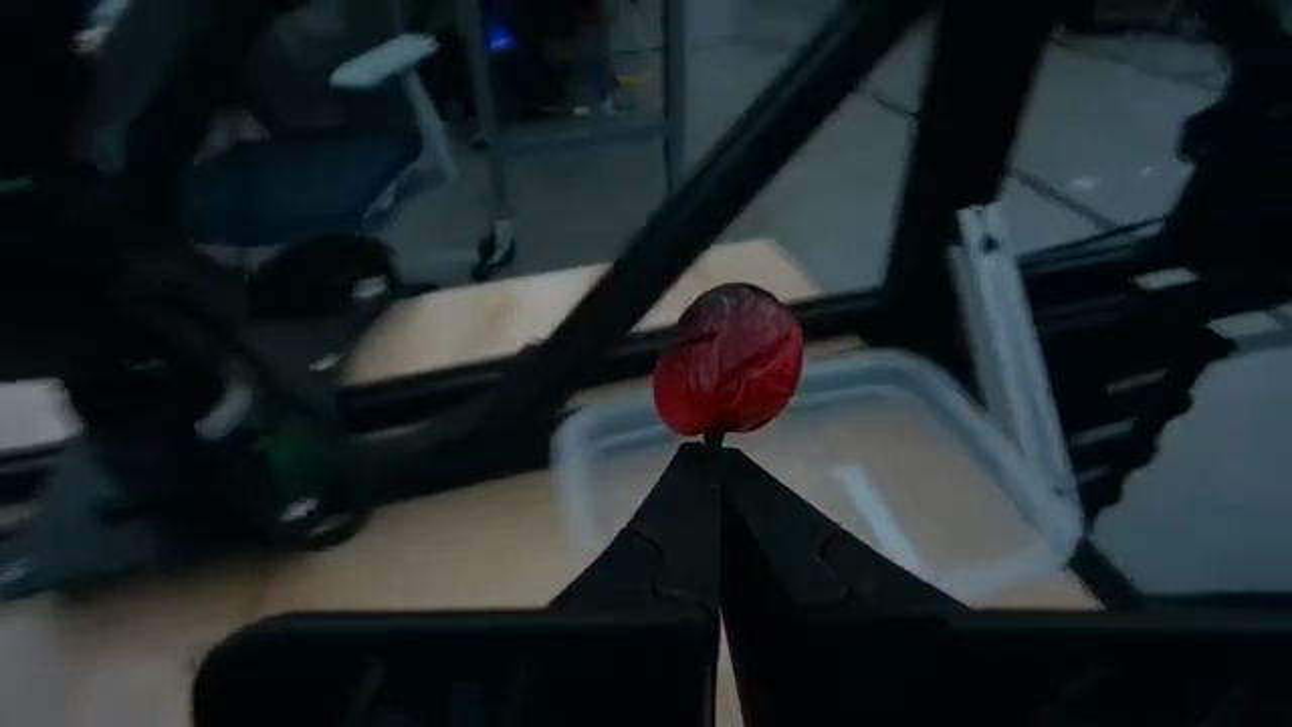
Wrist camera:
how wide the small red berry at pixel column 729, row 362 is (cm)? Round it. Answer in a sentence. The real width of the small red berry at pixel column 729, row 362 is roughly 2 cm.
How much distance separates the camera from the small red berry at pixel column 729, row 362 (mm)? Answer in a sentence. The small red berry at pixel column 729, row 362 lies at roughly 104 mm from the camera.
